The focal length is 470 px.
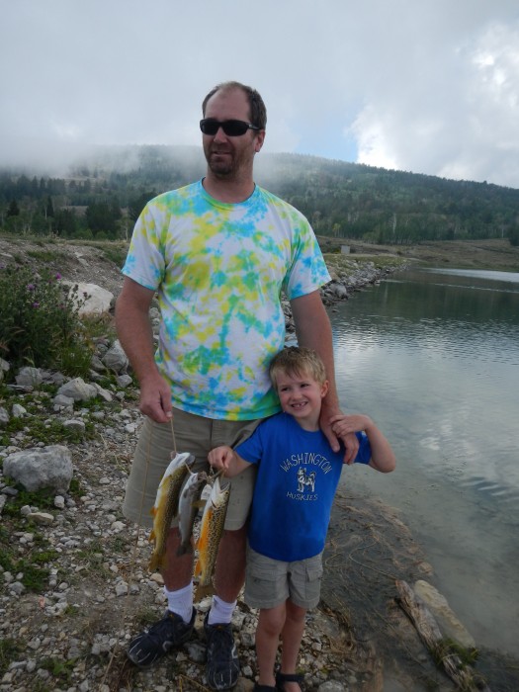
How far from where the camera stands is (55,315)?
691cm

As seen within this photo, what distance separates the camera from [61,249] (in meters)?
15.1

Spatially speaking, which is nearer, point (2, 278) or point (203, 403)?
point (203, 403)

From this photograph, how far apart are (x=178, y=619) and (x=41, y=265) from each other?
1066cm

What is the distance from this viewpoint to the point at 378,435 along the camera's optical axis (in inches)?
103

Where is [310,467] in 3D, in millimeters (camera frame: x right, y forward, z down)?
(286, 2607, 674)

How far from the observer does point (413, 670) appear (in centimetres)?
345

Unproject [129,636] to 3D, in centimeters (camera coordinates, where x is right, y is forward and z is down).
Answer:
(-84, 303, 187)

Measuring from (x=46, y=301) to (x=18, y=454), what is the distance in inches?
126

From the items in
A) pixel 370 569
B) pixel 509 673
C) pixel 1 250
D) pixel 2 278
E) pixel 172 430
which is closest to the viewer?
pixel 172 430

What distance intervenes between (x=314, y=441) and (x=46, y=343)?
204 inches

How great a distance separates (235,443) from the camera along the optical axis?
2.68 meters

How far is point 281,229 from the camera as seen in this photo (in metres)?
2.65

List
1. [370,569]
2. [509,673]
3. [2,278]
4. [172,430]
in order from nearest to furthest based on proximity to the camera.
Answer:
[172,430]
[509,673]
[370,569]
[2,278]

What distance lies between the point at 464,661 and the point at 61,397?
4.88 meters

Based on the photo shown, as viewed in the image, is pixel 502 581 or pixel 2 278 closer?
pixel 502 581

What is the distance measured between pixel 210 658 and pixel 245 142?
122 inches

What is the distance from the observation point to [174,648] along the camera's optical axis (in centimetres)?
301

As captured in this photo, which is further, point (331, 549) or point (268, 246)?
point (331, 549)

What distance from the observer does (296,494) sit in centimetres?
260

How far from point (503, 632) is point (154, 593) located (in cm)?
293

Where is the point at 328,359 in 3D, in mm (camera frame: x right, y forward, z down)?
(416, 2816, 80)

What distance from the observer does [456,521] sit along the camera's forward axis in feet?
18.6
